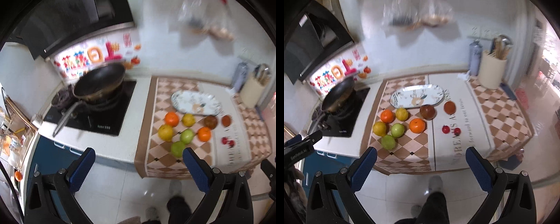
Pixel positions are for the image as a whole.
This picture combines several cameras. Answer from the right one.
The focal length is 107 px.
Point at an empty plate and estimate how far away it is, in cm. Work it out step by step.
Position in the image: (404, 96)
Endpoints: (389, 100), (443, 93)
Apparent span = sqrt((443 - 389)**2 + (100 - 93)**2) = 54 px
True span ~ 27.8 cm
Depth = focal length * true span / apparent span = 107 * 27.8 / 54 = 55.1 cm
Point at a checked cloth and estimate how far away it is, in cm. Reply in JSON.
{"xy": [499, 110], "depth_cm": 42.7}
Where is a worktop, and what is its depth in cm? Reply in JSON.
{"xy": [356, 141], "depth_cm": 44.3}
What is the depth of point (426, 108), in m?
0.424
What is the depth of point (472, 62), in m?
0.544
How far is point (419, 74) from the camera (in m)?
0.683
